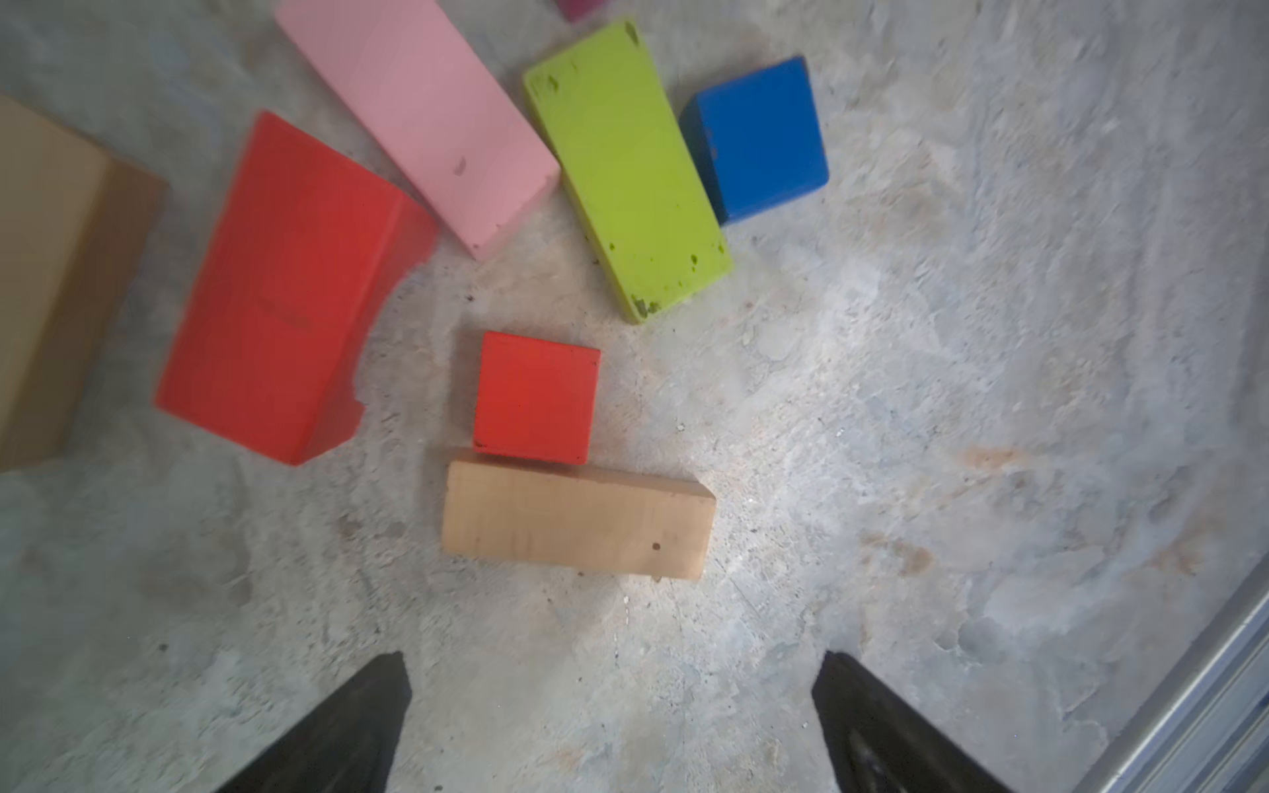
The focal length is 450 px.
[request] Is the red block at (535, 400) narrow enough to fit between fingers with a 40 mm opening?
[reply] Yes.
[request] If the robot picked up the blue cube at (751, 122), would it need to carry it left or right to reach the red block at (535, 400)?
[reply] Left.
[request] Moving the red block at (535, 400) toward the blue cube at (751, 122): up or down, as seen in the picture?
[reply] Up.
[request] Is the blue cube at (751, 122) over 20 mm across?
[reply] Yes.
